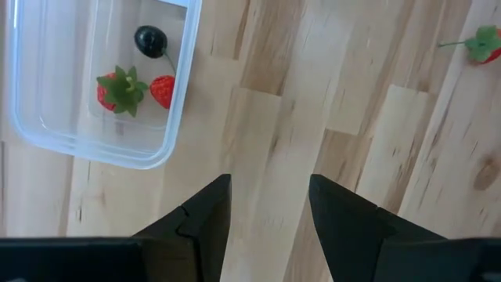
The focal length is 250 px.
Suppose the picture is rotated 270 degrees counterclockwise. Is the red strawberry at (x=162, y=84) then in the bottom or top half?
Top
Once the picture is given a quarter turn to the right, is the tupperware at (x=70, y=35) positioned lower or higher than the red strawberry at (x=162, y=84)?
Higher
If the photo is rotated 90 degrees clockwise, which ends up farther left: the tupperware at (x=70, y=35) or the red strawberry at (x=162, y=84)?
The red strawberry
